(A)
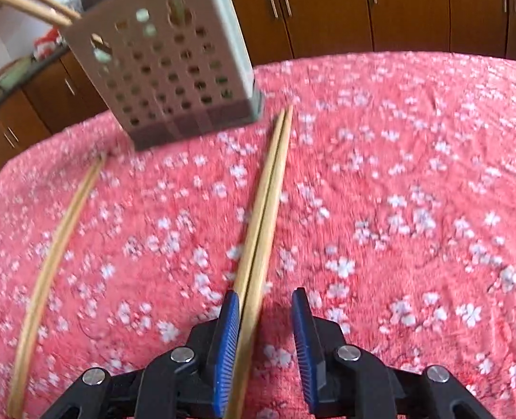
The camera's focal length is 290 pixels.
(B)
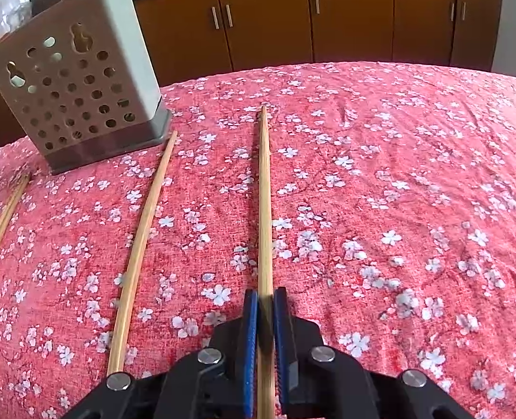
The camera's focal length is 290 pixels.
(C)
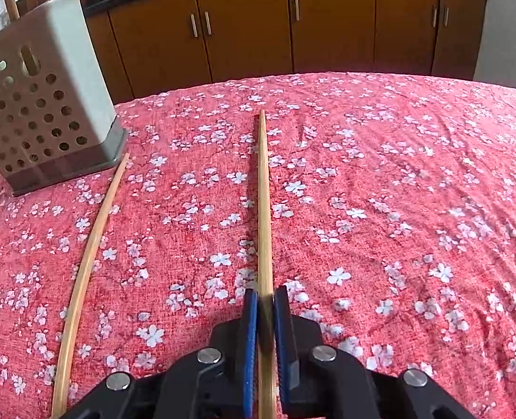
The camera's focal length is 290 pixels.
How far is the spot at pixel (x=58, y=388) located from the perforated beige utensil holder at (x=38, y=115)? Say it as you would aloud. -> one hundred eighty-four millimetres
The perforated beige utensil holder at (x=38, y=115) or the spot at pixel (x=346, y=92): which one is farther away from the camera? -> the spot at pixel (x=346, y=92)
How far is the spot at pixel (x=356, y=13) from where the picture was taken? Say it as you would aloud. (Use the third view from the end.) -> one thousand fifteen millimetres
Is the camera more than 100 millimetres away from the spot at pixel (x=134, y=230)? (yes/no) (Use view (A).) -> yes
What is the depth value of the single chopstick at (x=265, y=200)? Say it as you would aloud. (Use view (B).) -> one hundred sixty-six millimetres
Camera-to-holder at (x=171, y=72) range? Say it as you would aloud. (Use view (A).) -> two hundred three millimetres
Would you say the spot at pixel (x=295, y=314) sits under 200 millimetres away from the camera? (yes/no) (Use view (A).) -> yes
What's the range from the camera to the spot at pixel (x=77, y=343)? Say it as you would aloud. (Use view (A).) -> one hundred forty-two millimetres
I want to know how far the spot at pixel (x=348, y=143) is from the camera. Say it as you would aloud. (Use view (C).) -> two hundred five millimetres
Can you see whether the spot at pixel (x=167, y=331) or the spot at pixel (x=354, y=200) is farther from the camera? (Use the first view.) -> the spot at pixel (x=354, y=200)
